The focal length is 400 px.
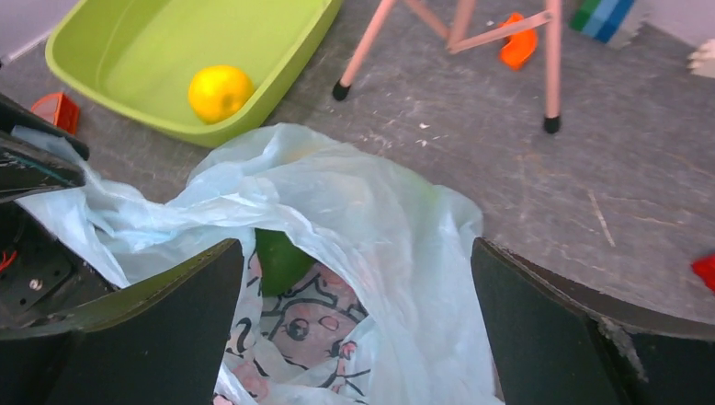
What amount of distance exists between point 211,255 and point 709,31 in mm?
700

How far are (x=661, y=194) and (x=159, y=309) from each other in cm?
54.5

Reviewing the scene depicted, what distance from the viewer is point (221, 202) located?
0.272 m

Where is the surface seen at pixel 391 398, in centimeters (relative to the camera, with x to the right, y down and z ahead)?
(2.4, 13.8, 28.0)

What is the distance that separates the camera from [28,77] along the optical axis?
54.1 centimetres

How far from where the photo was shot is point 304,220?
268 mm

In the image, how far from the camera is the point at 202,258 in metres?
0.119

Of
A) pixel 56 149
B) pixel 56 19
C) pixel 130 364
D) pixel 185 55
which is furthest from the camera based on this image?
pixel 56 19

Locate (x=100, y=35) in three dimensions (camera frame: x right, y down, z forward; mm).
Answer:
(-331, -215, 509)

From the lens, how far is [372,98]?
20.33 inches

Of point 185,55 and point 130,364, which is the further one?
point 185,55

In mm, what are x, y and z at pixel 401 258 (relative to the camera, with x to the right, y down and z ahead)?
(32, 40, 290)

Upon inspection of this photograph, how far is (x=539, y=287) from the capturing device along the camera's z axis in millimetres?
94

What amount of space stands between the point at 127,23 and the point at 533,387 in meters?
0.634

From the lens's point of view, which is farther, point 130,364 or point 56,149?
point 56,149

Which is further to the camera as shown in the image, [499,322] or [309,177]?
[309,177]

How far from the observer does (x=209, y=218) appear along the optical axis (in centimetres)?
26.8

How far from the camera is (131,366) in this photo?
0.256 feet

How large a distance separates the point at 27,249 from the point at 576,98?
67.9cm

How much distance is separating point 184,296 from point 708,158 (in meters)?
0.605

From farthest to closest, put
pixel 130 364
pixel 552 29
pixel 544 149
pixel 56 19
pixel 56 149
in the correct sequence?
1. pixel 56 19
2. pixel 544 149
3. pixel 552 29
4. pixel 56 149
5. pixel 130 364

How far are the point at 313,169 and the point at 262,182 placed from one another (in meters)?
0.044

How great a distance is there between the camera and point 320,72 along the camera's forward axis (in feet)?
1.751
